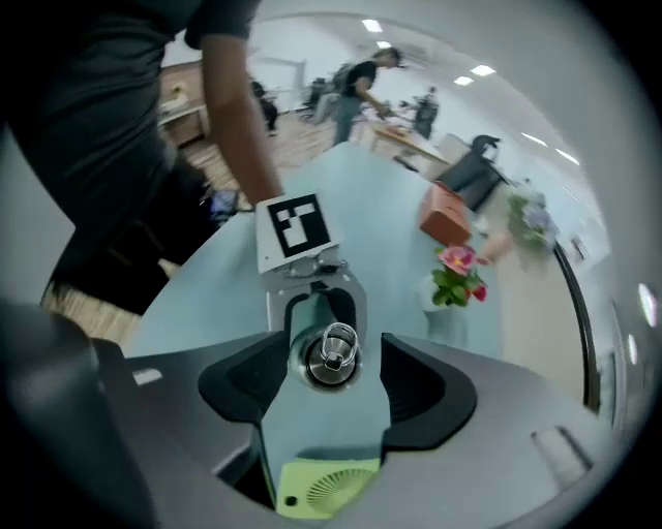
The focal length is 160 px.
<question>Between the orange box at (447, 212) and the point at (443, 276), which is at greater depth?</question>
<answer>orange box at (447, 212)</answer>
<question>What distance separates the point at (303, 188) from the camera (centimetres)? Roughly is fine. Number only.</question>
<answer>41</answer>
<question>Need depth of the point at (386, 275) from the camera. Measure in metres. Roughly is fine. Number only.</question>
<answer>0.32</answer>
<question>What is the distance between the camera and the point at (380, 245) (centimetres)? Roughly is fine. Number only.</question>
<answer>36</answer>
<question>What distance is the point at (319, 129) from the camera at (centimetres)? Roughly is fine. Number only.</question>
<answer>279</answer>
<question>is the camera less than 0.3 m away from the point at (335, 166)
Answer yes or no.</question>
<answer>no</answer>
